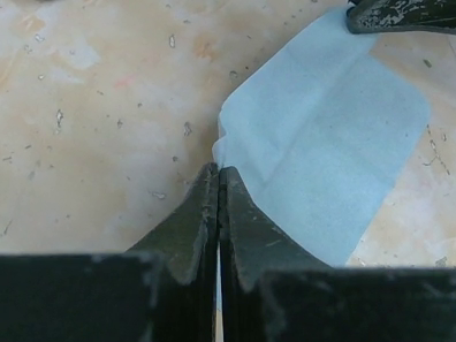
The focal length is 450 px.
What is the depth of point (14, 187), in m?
0.174
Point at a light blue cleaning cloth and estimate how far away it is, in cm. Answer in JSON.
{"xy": [320, 131], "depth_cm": 20.5}
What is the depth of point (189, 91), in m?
0.201
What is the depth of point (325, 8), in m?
0.229
